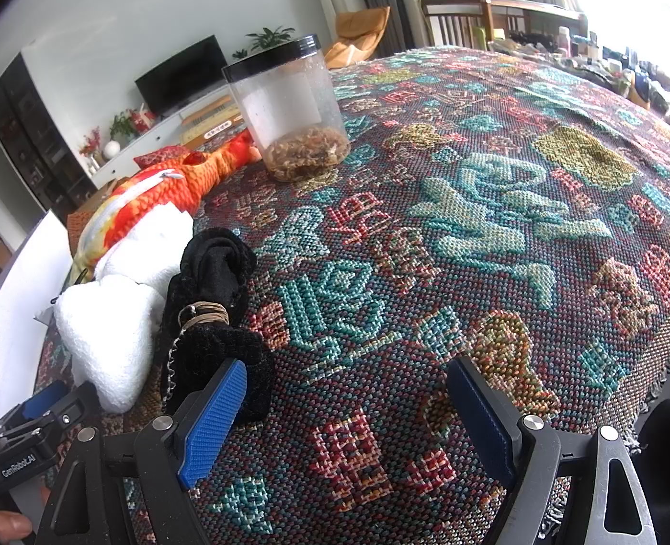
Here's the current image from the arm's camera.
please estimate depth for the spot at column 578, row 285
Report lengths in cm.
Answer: Looks like 11.6 cm.
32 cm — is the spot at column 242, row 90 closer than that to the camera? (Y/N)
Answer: Y.
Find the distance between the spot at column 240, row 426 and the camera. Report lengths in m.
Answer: Close to 0.124 m.
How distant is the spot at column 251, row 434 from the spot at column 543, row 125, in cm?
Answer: Around 35.7 cm, point to point.
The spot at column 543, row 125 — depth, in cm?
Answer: It's 22.1 cm away.
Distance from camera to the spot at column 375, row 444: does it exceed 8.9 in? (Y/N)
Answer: N.
